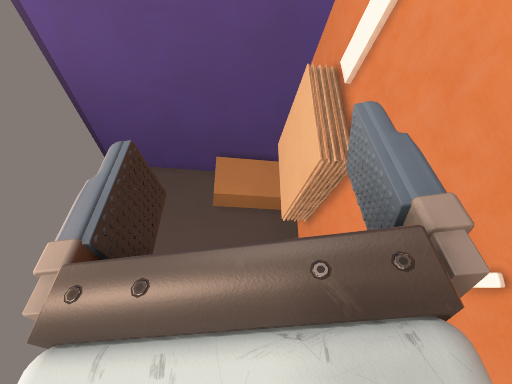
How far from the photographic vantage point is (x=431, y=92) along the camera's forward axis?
18.41 inches

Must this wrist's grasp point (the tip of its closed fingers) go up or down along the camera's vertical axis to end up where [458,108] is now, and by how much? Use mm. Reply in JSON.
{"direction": "up", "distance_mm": 108}

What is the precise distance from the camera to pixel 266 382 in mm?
49

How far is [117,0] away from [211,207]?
4.743ft

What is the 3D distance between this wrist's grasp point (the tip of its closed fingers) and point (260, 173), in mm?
2001

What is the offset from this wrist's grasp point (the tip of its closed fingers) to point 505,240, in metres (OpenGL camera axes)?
(0.307, -0.076, -0.203)

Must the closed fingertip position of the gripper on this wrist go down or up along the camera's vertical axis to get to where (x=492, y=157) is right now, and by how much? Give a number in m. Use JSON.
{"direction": "up", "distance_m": 0.027}

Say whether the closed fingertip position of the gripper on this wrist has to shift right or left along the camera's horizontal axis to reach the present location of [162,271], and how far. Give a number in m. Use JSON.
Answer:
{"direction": "left", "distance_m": 0.019}

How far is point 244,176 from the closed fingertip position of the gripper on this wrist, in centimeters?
196.7

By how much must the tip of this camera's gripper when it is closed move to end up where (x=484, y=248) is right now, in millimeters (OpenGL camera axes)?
(303, -91, -228)

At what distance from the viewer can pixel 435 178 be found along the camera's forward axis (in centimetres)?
8.0

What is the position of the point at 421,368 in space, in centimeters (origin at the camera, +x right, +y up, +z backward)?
(2.8, -3.0, -4.7)

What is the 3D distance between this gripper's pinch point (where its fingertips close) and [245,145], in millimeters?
1965

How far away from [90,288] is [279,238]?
2.179m

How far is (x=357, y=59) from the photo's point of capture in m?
0.702

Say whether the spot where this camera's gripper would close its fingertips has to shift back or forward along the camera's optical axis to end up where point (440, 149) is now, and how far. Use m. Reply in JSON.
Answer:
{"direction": "forward", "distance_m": 0.310}

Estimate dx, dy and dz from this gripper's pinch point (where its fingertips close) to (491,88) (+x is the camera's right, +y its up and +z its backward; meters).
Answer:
(0.316, 0.119, -0.233)

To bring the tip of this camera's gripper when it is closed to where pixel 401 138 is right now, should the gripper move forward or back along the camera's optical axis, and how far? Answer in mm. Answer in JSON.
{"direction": "back", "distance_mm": 37}

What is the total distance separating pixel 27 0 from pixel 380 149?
166.7cm

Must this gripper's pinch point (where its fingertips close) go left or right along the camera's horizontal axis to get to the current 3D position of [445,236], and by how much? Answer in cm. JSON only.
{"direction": "right", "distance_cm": 5.2}
